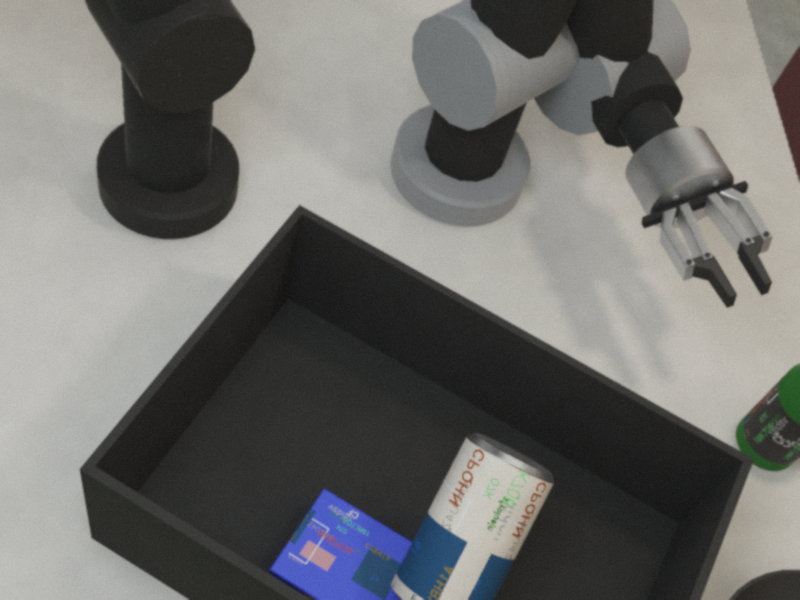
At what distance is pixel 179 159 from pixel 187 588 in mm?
340

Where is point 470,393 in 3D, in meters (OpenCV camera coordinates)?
(0.057, 0.076, 0.867)

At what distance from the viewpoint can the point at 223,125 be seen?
1.00 m

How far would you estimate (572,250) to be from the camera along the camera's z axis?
0.99m

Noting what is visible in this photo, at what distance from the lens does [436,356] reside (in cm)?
85.4

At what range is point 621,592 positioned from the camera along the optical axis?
811 millimetres

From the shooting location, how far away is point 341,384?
0.87m

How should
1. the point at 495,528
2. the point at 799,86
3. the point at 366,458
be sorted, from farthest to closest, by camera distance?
1. the point at 799,86
2. the point at 366,458
3. the point at 495,528

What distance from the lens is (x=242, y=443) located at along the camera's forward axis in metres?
0.82

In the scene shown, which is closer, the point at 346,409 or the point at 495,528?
the point at 495,528

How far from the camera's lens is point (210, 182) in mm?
915

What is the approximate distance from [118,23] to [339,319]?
0.952 feet

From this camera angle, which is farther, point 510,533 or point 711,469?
point 711,469

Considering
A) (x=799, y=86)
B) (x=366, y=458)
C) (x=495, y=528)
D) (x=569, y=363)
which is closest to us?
(x=495, y=528)

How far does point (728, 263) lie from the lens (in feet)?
3.33

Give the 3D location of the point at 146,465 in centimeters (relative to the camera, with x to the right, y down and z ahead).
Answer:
(-18.3, 12.0, 77.3)

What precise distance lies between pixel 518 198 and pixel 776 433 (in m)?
0.31

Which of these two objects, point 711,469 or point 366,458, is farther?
point 366,458

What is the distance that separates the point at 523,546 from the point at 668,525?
0.12 metres

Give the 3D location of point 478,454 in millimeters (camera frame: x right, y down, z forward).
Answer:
(52, 102, 704)

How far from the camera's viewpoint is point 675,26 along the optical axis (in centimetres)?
91.3

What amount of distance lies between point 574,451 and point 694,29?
22.69 inches

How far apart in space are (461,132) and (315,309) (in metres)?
0.20
